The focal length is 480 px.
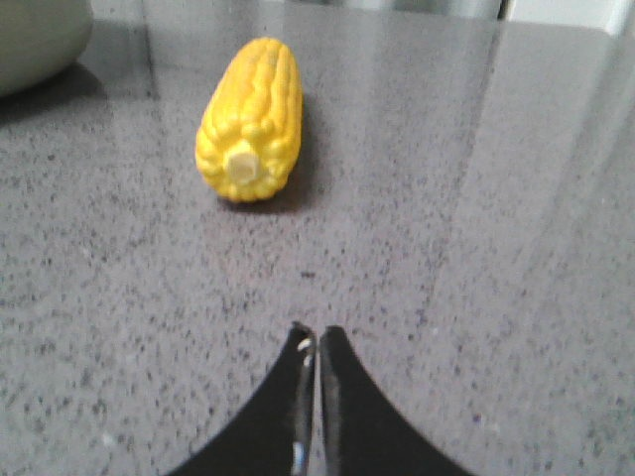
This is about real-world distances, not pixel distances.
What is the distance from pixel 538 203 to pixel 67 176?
0.25m

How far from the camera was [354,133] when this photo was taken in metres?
0.32

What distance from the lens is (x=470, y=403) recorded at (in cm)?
15.9

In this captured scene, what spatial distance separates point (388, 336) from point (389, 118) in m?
0.20

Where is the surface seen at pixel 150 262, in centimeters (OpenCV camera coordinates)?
(-7.2, 1.5, 20.4)

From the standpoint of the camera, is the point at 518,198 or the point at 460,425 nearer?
the point at 460,425

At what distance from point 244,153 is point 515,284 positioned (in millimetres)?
130

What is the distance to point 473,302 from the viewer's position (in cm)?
19.6

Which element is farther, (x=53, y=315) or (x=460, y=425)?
(x=53, y=315)

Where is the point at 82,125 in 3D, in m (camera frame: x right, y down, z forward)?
(-0.147, -0.063, 0.301)

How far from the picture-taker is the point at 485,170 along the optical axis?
0.944 ft

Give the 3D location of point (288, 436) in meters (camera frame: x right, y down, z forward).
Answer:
(-0.005, 0.029, 0.069)

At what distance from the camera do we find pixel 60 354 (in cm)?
16.4

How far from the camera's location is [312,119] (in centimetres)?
33.2

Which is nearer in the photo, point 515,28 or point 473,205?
point 473,205

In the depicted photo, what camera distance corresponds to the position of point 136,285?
193 millimetres

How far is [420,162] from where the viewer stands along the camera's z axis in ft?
0.95

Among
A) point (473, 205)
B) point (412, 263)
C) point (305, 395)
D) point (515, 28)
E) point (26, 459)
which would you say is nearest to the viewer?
point (305, 395)

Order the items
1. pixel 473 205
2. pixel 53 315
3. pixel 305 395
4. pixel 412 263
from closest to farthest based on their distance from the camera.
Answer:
pixel 305 395
pixel 53 315
pixel 412 263
pixel 473 205

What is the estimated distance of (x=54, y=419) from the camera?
0.478ft

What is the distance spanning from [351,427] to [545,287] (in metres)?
0.16

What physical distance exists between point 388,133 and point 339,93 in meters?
0.07

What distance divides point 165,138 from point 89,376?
0.564 feet
